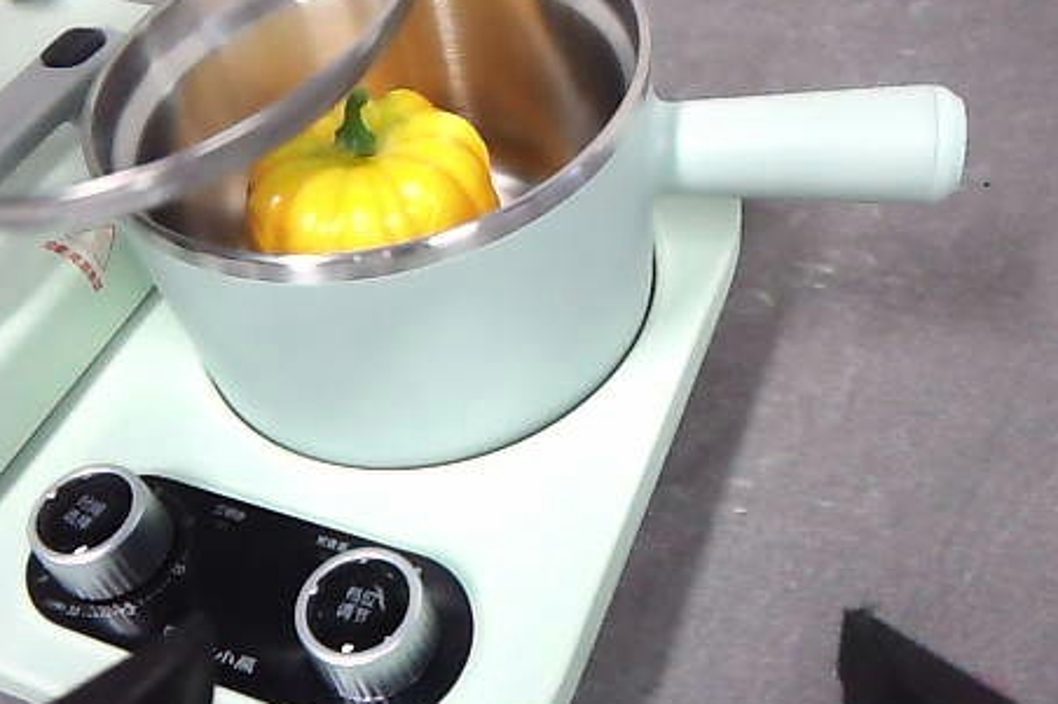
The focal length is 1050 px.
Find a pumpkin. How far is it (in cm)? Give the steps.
Pixel: (368, 174)
Opposite edges: (246, 193), (487, 145)
Span in pixels = sqrt((487 - 246)**2 + (193 - 145)**2) = 246 px
Actual span ~ 7.5 cm
Distance from the camera = focal length * actual span / span in pixels = 1050 * 7.5 / 246 = 32.0 cm
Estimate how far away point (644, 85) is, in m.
0.271
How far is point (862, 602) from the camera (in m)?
0.324
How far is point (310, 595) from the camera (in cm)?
26.4
